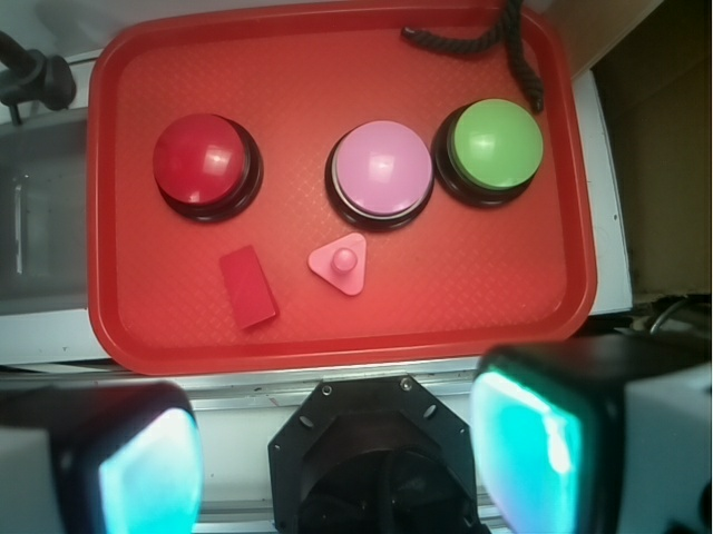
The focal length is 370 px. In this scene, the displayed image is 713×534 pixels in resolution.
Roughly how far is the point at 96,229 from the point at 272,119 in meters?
0.171

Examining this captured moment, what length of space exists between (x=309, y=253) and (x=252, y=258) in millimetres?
46

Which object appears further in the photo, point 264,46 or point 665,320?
point 264,46

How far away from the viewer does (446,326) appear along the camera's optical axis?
298 mm

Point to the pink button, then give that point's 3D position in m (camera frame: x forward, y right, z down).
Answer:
(382,169), at (0.275, 0.033, -0.077)

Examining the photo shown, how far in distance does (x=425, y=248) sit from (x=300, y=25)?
0.225 meters

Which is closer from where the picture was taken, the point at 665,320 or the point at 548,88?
the point at 665,320

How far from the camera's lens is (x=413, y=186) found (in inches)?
10.88

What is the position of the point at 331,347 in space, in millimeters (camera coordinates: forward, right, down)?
(288, -5, 59)

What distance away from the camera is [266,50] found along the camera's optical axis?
31.7 centimetres

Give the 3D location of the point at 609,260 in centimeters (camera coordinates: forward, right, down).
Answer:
(30.9, 23.8, -1.0)

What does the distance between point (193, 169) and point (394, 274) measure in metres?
0.176

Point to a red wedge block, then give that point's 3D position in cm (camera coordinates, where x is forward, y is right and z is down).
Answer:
[247,288], at (29.0, -7.1, 1.3)

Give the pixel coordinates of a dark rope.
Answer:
[485,39]

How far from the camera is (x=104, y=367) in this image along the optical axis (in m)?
0.298

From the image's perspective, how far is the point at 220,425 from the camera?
0.288 meters

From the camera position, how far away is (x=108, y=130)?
303mm

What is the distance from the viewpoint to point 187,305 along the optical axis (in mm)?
296

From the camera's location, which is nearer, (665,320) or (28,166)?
(665,320)

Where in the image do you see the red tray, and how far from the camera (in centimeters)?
(446, 302), 30.0 centimeters

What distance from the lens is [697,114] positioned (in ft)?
0.777

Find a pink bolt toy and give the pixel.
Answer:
(344, 264)

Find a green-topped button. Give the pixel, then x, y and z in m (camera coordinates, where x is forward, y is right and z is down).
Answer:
(495, 145), at (0.275, 0.120, -0.097)
